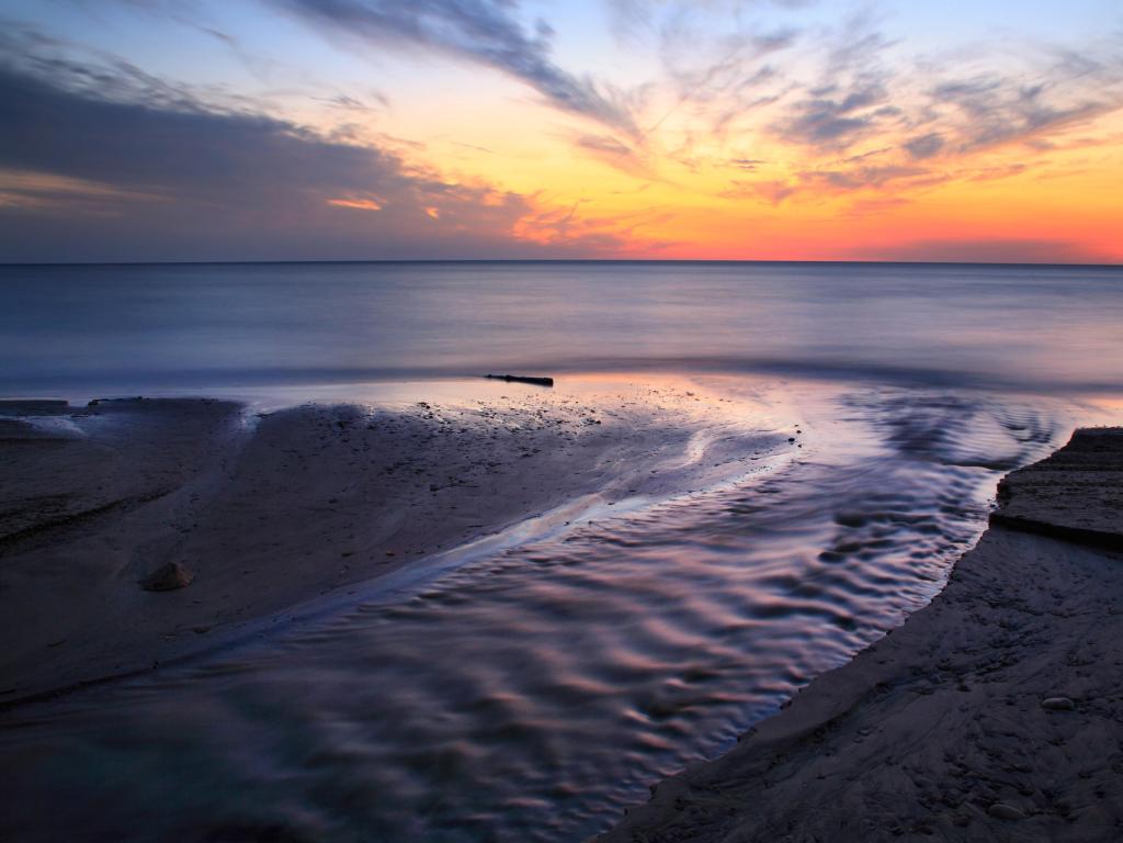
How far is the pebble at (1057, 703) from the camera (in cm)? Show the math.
Edges: (1041, 703), (1074, 703)
True span ≈ 17.7 cm
Apparent span = 1074 - 1041 = 33 px
Focal length ≈ 640 px
Depth = focal length * true span / apparent span = 640 * 17.7 / 33 = 343.3 cm
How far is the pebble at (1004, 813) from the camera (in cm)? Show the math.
Edges: (988, 807), (1024, 817)
True span ≈ 15.6 cm
Apparent span = sqrt((1024 - 988)^2 + (817 - 807)^2) = 37 px
Depth = focal length * true span / apparent span = 640 * 15.6 / 37 = 269.8 cm
